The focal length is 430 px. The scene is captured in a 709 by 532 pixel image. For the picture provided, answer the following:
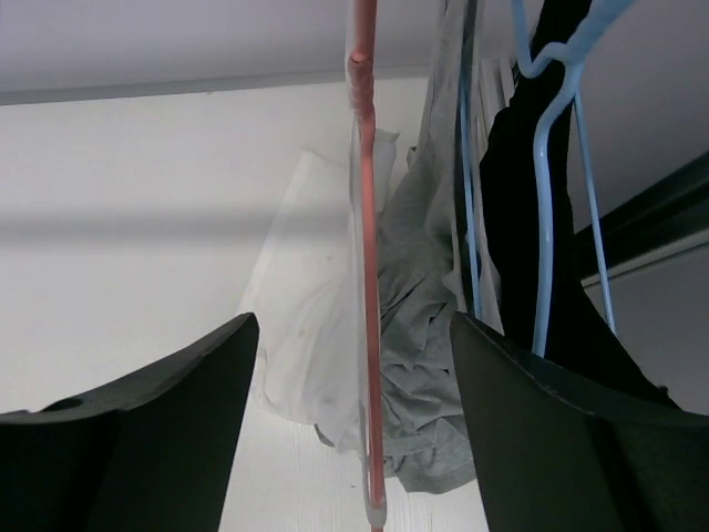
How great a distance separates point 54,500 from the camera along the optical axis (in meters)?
0.057

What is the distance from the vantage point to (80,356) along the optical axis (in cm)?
53.3

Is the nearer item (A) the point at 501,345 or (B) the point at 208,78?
(A) the point at 501,345

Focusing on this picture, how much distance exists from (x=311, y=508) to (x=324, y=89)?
53.6cm

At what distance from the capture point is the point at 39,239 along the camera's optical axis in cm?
56.8

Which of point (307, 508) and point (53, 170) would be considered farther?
point (53, 170)

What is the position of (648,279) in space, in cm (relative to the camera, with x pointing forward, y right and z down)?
(34.9, 23.8, 0.7)

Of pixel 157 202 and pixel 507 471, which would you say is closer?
pixel 507 471

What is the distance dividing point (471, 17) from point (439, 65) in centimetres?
4.8

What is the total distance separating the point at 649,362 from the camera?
1.178ft

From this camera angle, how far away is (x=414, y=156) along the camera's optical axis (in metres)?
0.374

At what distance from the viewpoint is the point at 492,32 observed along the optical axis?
1.834 feet

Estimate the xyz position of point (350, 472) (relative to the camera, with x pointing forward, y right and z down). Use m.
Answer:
(0.496, -0.006, 0.231)

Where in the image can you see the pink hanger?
[370,278]

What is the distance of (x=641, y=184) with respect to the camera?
0.866 ft

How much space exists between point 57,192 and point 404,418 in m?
0.545

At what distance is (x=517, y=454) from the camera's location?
0.091 m

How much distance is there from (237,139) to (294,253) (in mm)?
182
